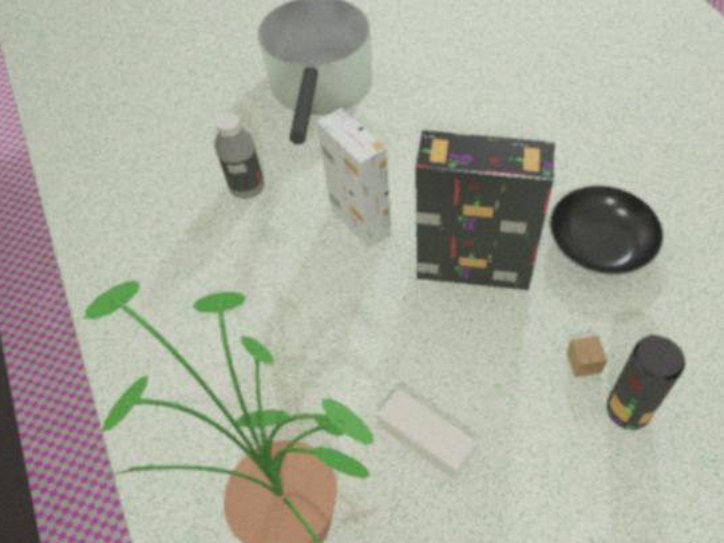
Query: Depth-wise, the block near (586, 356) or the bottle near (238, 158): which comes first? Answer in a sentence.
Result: Comparing the block near (586, 356) with the bottle near (238, 158), the nearer to the camera is the block.
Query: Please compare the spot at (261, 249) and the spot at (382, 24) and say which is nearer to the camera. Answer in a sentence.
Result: Of the spot at (261, 249) and the spot at (382, 24), the shallower in depth is the spot at (261, 249).
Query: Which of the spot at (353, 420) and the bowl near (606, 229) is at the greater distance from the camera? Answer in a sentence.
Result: Comparing how far the spot at (353, 420) and the bowl near (606, 229) are from the camera, the farther is the bowl near (606, 229).
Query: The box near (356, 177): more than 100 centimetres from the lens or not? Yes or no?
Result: no
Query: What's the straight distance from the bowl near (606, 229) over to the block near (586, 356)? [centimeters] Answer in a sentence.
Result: The vector from the bowl near (606, 229) to the block near (586, 356) has a length of 22.2 centimetres.
